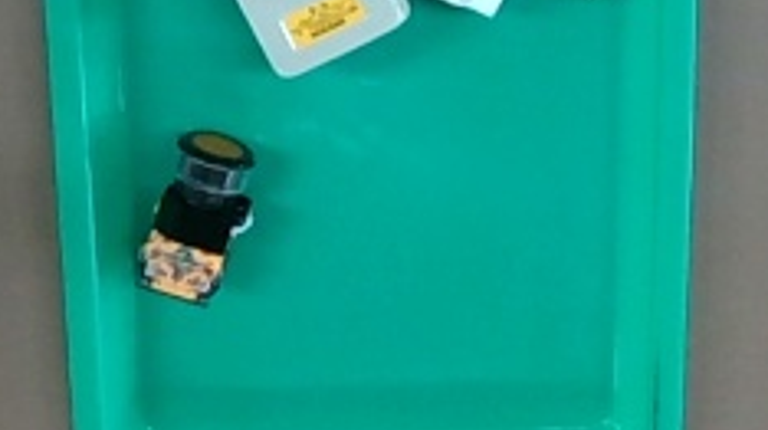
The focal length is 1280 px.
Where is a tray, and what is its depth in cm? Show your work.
Pixel: (444, 329)
Edge pixels: (55, 132), (695, 121)
Size in pixels = sqrt((695 - 55)^2 + (132 - 121)^2) = 640 px
Real size: about 26.4 cm
Distance = focal length * real size / size in pixels = 1280 * 26.4 / 640 = 52.8 cm
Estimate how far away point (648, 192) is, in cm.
54.6
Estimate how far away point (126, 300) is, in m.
0.56
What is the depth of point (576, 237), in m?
0.56
